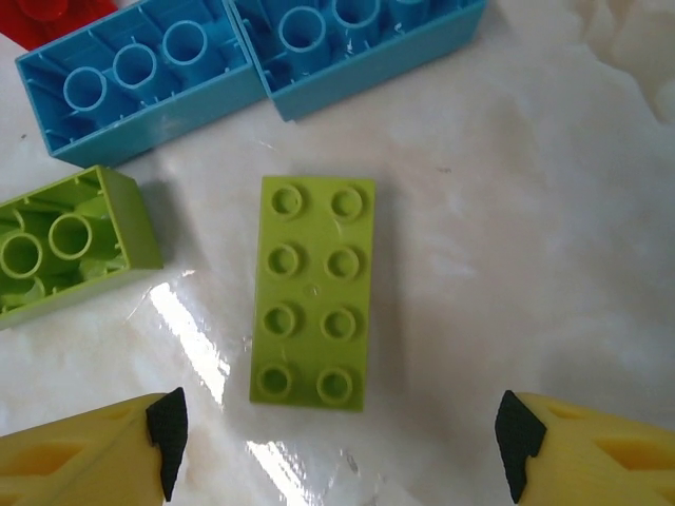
To line the studs-up lime brick at pixel <314, 242> up vertically with the green brick at pixel <76, 237> in the picture, must the studs-up lime brick at pixel <314, 242> slide to the right?
No

Dragging a cursor across the photo from the left edge to the right edge, which would it pass first, the studs-up lime brick at pixel <314, 242> or the green brick at pixel <76, 237>?
The green brick

